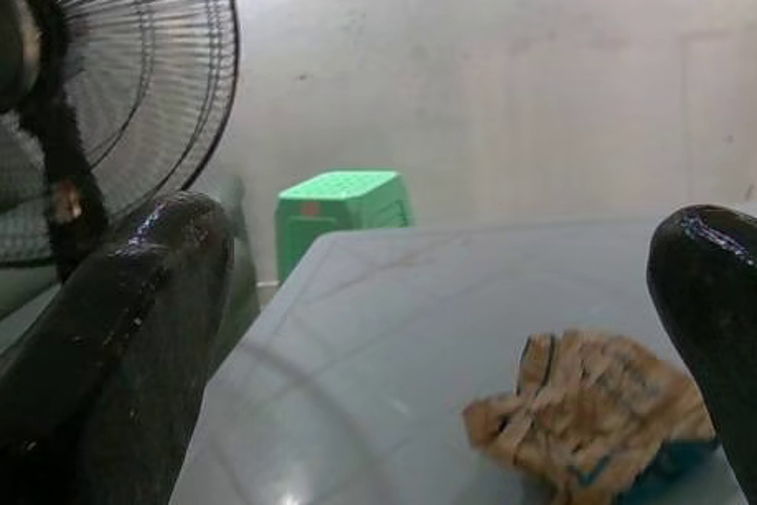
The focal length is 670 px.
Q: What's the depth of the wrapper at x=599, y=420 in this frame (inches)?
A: about 13.0 in
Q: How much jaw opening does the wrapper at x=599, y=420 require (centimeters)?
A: about 9.9 cm
